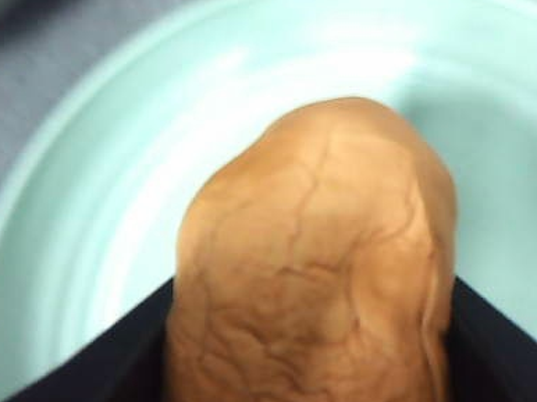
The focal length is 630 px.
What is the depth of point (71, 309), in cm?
18.2
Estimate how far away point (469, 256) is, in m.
0.16
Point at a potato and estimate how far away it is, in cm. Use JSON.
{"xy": [308, 365], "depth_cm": 9.0}
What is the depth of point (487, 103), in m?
0.17
